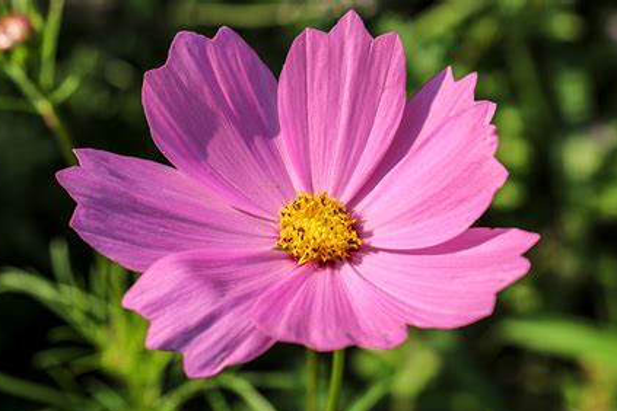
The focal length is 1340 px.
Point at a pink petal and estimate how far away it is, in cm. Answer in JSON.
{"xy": [152, 212], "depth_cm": 20.4}
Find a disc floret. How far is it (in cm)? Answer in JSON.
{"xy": [317, 229], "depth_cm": 21.5}
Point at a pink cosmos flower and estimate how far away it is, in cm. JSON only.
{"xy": [299, 200], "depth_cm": 22.5}
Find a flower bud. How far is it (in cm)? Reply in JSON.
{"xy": [9, 31], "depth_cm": 22.5}
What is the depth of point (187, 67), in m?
0.207
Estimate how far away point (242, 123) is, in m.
0.219
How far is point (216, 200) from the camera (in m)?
0.217
